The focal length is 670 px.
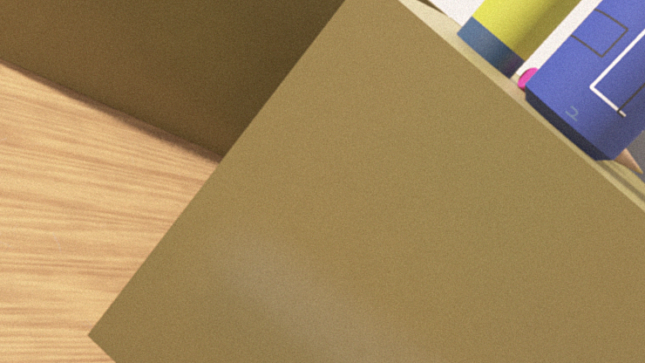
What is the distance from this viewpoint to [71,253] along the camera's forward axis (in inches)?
16.57

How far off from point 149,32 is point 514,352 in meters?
0.410

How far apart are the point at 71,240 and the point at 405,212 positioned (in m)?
0.233

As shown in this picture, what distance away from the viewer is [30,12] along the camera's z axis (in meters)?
0.530

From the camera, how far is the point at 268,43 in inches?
24.46

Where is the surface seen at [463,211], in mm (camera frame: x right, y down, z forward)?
(64, 14, 305)

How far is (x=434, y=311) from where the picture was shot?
31.8 cm

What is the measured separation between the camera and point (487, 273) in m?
0.307

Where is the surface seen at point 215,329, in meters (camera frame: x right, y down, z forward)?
(-0.056, 0.078, 0.352)

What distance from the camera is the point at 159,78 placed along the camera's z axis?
60.5 centimetres

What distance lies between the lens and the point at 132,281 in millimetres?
361

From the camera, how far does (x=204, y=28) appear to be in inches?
23.23

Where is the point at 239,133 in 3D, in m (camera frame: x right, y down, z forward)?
(-0.083, -0.048, 0.673)

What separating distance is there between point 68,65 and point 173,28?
0.305ft

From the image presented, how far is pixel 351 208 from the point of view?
1.049 ft

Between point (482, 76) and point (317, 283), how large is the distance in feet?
0.413
